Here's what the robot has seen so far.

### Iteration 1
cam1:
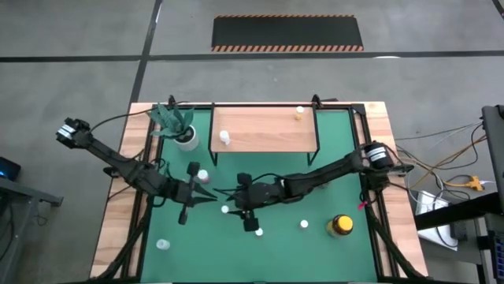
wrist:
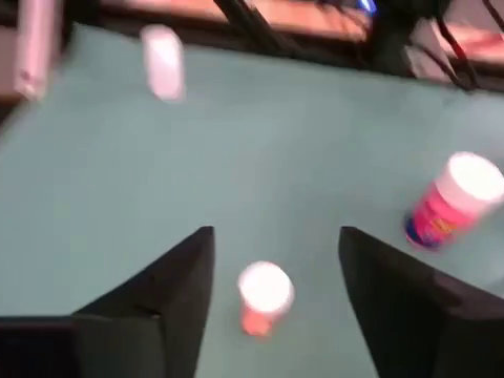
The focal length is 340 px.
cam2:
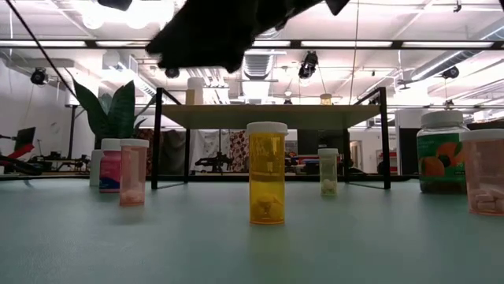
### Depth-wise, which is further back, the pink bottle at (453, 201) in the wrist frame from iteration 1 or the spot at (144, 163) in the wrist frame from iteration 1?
The spot at (144, 163) in the wrist frame from iteration 1 is further.


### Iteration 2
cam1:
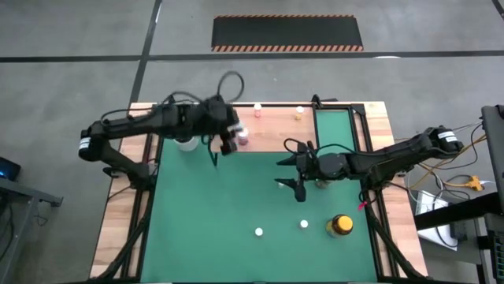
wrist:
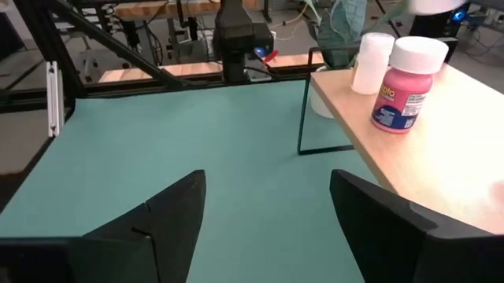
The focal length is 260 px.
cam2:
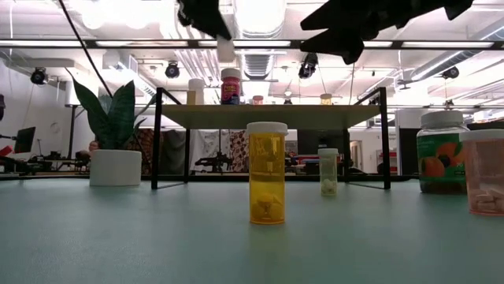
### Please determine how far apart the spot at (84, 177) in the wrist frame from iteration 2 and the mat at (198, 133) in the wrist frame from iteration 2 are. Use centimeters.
Roughly 19.6 centimeters.

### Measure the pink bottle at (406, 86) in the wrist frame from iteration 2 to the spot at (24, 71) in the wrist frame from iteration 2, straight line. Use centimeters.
They're about 387.5 centimeters apart.

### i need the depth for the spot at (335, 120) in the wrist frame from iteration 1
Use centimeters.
I'd estimate 35.3 centimeters.

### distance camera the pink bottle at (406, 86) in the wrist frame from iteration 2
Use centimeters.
About 20.7 centimeters.

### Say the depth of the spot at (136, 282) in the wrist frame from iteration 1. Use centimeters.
Around 6.9 centimeters.

